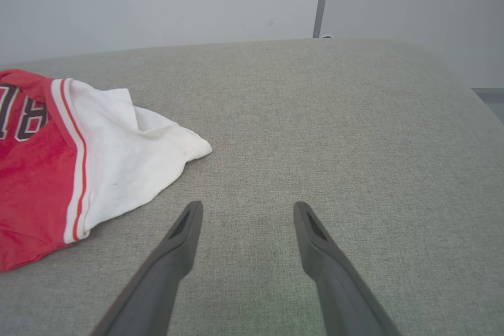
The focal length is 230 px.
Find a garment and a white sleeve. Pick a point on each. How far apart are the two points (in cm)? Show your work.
Garment: at (64, 155), depth ≈ 21.7 cm
White sleeve: at (140, 147), depth ≈ 20.7 cm
Offset across the image ≈ 8.0 cm
Depth offset = 21.7 - 20.7 = 1.0 cm
Straight-line distance = √(offset across the image² + depth offset²) = √(8.0² + 1.0²) = 8.1 cm
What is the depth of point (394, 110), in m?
0.26
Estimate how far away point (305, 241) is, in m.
0.09
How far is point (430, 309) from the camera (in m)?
0.15
